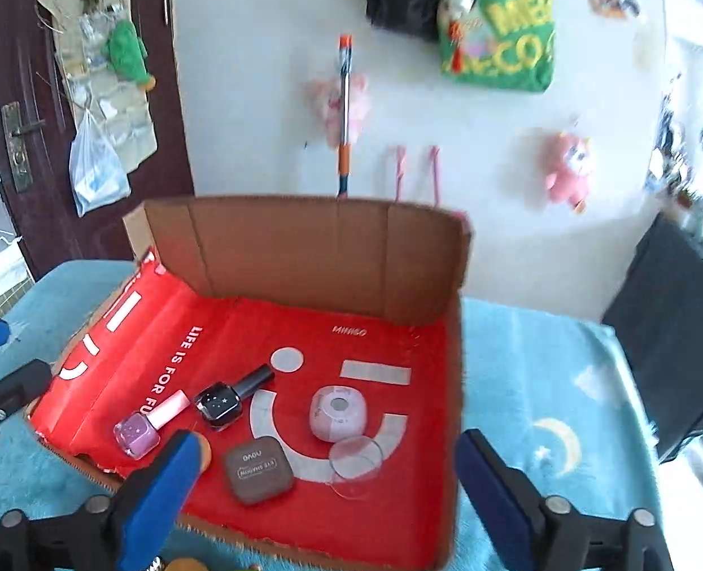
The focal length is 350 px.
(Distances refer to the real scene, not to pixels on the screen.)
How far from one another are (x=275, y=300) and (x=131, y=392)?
0.192 meters

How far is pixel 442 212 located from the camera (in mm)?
290

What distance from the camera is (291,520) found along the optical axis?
20.1 centimetres

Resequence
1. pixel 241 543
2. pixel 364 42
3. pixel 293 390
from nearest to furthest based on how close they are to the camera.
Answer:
pixel 241 543 < pixel 293 390 < pixel 364 42

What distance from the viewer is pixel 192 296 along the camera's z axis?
15.84 inches

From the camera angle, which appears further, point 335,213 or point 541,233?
point 541,233

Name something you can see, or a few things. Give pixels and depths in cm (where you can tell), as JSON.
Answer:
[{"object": "red floor", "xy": [416, 523], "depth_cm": 19.9}, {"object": "pink round case", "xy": [338, 414], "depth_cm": 25.2}, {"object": "black nail polish bottle", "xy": [227, 399], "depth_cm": 26.2}, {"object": "brown eyeshadow case", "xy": [259, 470], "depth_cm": 21.6}, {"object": "clear lid", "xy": [355, 458]}, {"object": "purple nail polish bottle", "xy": [148, 424], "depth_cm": 23.8}]

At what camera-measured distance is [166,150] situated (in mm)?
1134

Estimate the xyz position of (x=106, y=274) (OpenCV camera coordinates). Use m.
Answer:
(-0.407, -0.035, 0.476)

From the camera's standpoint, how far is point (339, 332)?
14.24 inches

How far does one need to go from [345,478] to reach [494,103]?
1.077 meters

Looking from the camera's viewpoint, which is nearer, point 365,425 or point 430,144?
point 365,425

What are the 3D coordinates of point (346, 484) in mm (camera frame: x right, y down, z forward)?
(-2, 148, 228)

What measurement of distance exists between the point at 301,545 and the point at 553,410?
0.865ft

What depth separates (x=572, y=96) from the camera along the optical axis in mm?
797

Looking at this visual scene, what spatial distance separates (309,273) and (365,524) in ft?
0.815

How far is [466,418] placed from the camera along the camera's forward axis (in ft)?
0.924

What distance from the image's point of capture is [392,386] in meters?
0.308
